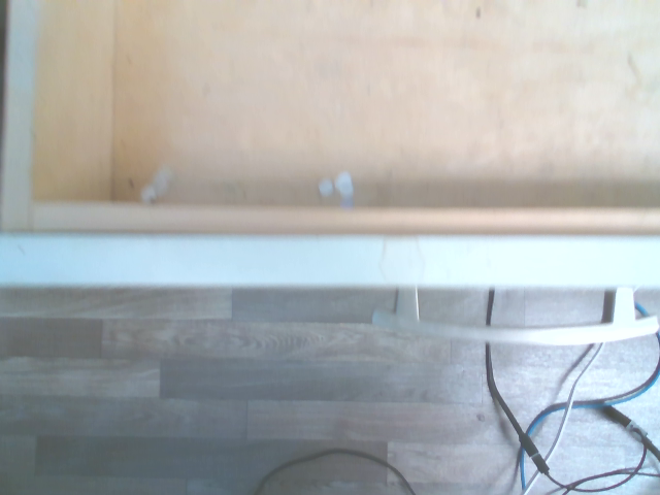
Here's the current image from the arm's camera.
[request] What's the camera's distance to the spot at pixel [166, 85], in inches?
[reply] 13.9 inches from the camera.
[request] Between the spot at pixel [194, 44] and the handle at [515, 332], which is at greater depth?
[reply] It's the spot at pixel [194, 44].
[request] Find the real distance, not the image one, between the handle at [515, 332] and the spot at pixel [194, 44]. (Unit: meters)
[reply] 0.233 meters
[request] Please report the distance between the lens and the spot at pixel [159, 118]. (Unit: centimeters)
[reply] That's 35.2 centimeters.
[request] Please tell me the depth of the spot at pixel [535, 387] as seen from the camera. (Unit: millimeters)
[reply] Close to 1052 millimeters.
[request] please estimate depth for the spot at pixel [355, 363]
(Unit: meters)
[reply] 1.059 meters from the camera.
